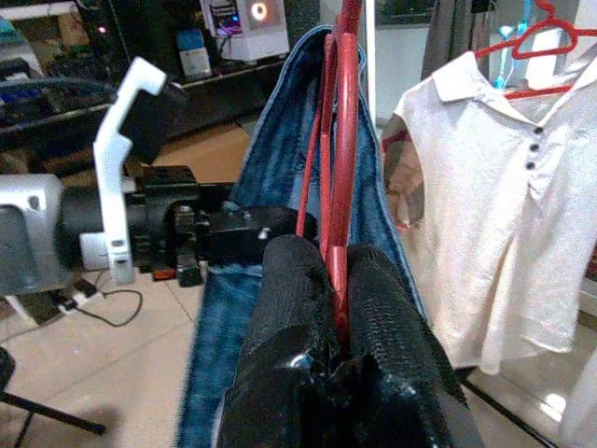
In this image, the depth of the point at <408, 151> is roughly 0.597 m.
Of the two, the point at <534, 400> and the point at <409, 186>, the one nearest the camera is the point at <409, 186>.
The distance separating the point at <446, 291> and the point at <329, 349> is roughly 0.648 m.
